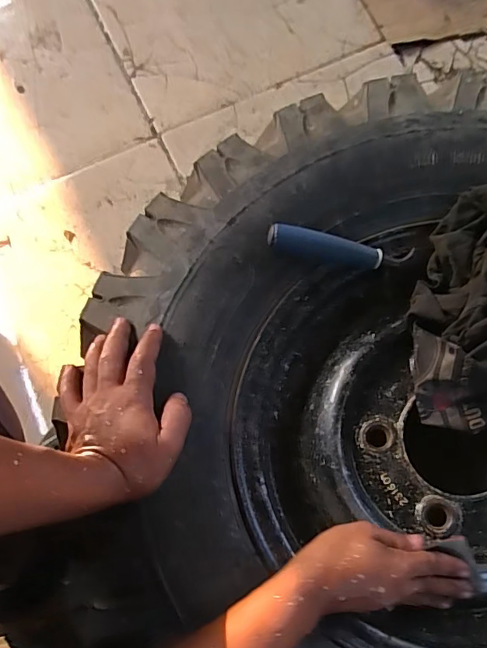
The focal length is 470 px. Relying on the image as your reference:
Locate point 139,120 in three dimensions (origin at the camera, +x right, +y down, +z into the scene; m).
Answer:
(-0.151, -0.297, 0.861)

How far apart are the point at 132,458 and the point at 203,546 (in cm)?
9.7

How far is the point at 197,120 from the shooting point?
0.852 meters

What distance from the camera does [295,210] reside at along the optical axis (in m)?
0.491

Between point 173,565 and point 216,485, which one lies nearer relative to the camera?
point 173,565

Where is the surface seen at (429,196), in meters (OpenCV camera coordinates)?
(0.192, -0.123, 0.496)

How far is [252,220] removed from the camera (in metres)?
0.493

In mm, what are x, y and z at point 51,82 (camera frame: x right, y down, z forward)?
(-295, -363, 925)

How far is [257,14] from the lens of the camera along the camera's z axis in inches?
35.89

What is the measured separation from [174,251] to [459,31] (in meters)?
0.678

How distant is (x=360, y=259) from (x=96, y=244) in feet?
1.426

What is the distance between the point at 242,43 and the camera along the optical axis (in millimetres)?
883

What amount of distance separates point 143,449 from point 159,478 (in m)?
0.028

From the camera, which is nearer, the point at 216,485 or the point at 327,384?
the point at 216,485

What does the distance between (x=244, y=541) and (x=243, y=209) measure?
318mm

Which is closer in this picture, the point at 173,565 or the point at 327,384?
the point at 173,565

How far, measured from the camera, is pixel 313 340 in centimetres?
51.7

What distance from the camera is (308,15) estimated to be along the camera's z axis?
35.77 inches

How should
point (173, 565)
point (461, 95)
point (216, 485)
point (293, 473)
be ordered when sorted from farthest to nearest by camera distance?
point (461, 95) > point (293, 473) > point (216, 485) > point (173, 565)

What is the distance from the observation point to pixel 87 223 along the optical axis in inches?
31.25

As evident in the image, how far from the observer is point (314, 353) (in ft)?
1.697

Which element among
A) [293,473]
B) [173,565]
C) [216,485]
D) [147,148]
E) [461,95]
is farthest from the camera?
[147,148]

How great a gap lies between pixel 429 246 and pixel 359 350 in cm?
12.9
